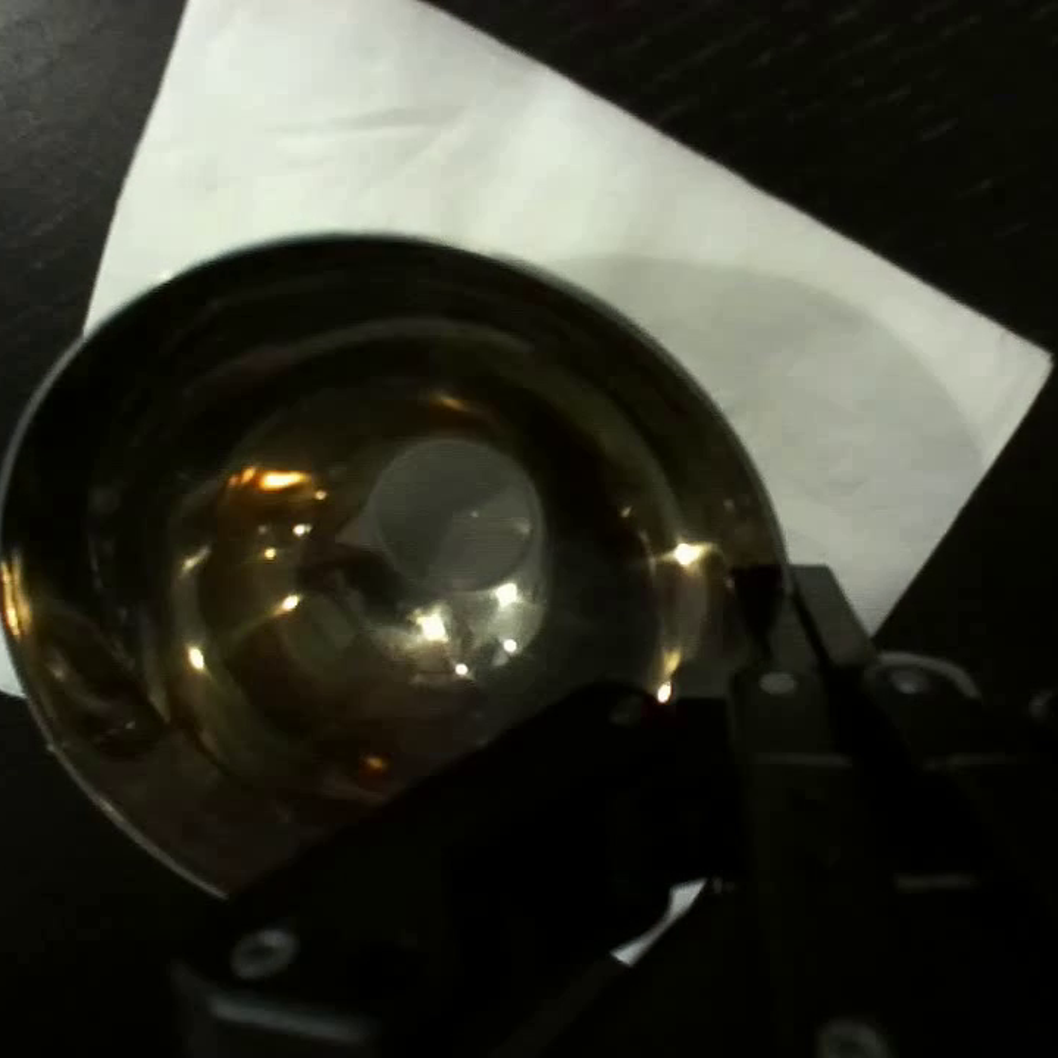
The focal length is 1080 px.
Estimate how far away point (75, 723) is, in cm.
17.5
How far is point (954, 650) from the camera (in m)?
0.225
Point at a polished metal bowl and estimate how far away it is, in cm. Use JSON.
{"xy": [275, 575], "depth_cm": 20.1}
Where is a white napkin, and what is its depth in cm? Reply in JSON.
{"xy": [335, 132], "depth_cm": 19.3}
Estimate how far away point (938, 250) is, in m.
0.194
